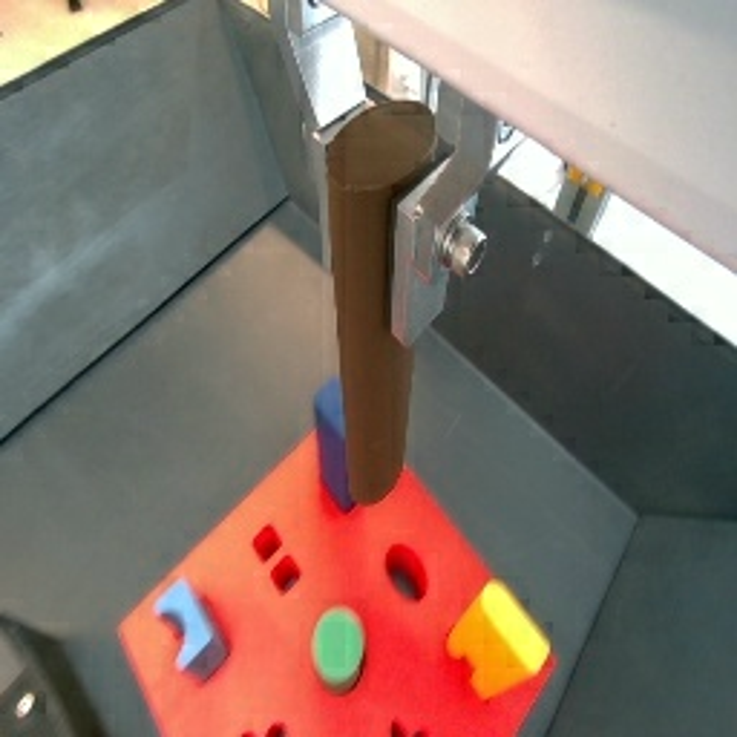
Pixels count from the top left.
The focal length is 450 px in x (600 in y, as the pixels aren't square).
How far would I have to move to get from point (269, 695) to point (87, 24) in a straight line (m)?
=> about 2.303m
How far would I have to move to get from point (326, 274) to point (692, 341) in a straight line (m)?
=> about 0.366m
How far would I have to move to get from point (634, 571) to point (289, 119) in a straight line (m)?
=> about 0.501m
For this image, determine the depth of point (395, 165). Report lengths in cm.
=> about 11.7cm
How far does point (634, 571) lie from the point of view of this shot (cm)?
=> about 39.0cm
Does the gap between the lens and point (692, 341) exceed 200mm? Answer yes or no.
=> yes
